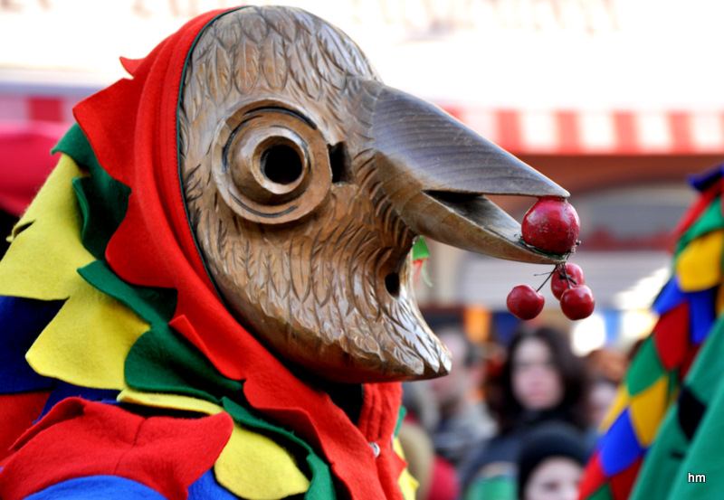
Operator: depth of the wooden bird mask at (330, 194)
1) 97.9 cm
2) 189.9 cm
3) 50.5 cm
Robot: 1) 97.9 cm
Operator: What would a ruler say the long carved beak at (452, 177) is, lengthwise?
1) 141.5 cm
2) 18.3 cm
3) 36.2 cm
4) 71.6 cm
Robot: 2) 18.3 cm
Operator: How wide is the long carved beak at (452, 177), so I know how far to open the claw?
1) 3.7 cm
2) 8.0 cm
Robot: 2) 8.0 cm
Operator: The wooden bird mask at (330, 194) width?
1) 20.3 cm
2) 10.1 cm
Robot: 1) 20.3 cm
Operator: What's the red cherry at (551, 225)'s width?
1) 7.0 cm
2) 3.8 cm
3) 2.1 cm
Robot: 2) 3.8 cm
